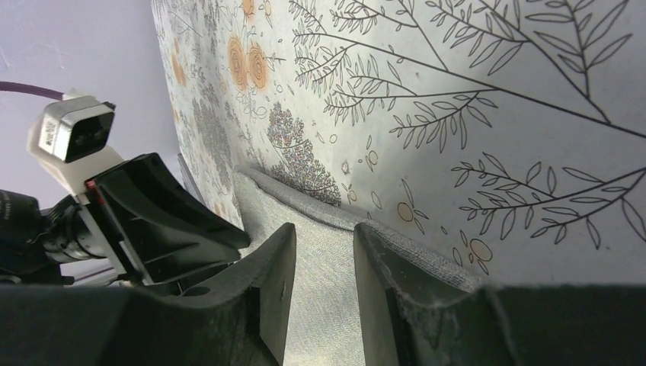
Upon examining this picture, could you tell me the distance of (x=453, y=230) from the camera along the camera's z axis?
11.3cm

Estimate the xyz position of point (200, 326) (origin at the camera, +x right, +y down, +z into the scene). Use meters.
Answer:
(-0.018, 0.020, 0.047)

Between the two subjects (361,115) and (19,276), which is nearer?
(361,115)

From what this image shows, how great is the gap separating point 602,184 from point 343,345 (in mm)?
168

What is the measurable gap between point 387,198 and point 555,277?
0.07m

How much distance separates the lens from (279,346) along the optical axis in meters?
0.10

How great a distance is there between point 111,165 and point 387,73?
26.3cm

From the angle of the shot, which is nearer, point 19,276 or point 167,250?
point 167,250

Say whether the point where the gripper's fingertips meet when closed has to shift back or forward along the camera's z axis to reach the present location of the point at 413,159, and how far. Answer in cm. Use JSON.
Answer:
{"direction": "back", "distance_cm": 2.9}

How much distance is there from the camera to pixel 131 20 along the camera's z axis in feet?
1.80

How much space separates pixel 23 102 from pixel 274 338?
2.248 ft

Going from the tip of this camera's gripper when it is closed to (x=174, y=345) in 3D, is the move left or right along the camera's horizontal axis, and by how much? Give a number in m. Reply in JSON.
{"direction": "left", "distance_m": 0.018}

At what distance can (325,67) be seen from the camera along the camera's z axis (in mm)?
151

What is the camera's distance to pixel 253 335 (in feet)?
0.22

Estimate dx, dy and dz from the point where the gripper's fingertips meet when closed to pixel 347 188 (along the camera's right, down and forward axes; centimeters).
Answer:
(1.2, -1.7, 1.5)

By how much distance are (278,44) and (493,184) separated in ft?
0.46

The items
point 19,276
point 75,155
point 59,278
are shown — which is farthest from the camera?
point 59,278

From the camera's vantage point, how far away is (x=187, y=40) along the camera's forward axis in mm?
363

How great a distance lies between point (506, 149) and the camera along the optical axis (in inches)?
3.51

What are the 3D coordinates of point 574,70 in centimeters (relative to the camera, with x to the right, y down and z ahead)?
(5.4, -2.5, 7.1)

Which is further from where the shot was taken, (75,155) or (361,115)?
(75,155)

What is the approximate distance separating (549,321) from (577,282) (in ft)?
0.23

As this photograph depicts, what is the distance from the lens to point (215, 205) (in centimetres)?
50.8

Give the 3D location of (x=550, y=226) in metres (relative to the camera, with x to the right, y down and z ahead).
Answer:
(0.058, 0.010, 0.085)

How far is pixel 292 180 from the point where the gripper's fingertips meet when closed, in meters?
0.08

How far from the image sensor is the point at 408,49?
0.354 ft

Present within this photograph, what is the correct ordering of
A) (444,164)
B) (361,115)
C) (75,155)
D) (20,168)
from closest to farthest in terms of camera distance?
1. (444,164)
2. (361,115)
3. (75,155)
4. (20,168)
